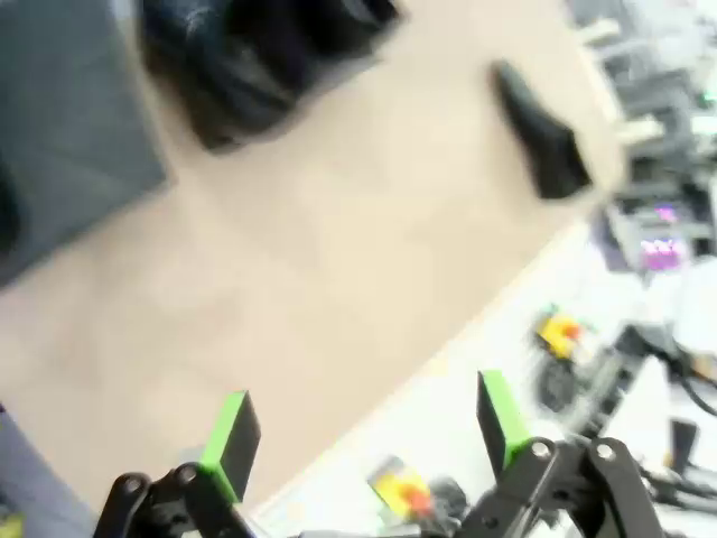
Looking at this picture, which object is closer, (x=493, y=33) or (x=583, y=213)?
(x=493, y=33)

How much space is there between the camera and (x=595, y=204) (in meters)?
0.75

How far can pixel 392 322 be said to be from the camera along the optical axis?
20.43 inches

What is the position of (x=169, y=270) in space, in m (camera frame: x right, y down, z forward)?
(-0.198, -0.006, 0.388)

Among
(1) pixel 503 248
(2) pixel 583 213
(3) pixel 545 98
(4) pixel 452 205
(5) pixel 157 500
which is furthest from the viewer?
(2) pixel 583 213

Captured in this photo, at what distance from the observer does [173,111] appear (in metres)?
0.38

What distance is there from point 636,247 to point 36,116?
3.06 meters

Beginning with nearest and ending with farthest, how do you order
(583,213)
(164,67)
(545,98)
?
1. (164,67)
2. (545,98)
3. (583,213)

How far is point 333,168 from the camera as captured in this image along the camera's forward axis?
472mm

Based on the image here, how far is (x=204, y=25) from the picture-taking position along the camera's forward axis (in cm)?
23.5

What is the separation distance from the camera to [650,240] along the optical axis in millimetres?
2295

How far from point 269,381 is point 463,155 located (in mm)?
411

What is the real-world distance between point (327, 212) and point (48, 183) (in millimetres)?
306

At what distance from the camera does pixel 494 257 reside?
604mm

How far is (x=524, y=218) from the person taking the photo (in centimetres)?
63.5

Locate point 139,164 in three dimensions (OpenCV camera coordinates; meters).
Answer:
(-0.193, -0.098, 0.307)

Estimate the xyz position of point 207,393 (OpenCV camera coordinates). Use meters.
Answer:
(-0.168, 0.128, 0.409)

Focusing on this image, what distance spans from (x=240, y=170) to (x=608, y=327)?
898mm

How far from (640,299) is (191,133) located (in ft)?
2.95

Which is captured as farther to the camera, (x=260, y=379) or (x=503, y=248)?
(x=503, y=248)

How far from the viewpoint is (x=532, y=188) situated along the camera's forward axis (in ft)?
2.12

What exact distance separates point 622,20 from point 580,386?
3.07m

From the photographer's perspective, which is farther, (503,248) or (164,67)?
(503,248)
